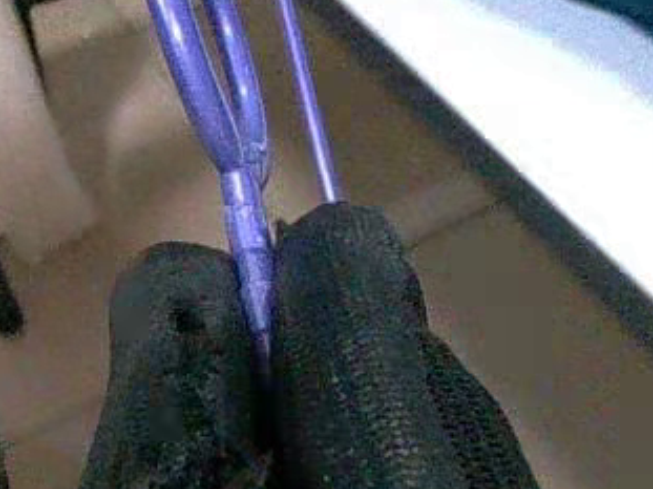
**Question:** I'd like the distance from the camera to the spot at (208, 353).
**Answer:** 7.1 cm.

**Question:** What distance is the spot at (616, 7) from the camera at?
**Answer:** 28.8 cm.

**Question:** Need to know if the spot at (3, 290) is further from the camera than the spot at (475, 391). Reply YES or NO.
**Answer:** YES.

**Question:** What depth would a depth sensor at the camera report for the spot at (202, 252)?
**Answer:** 8.7 cm.

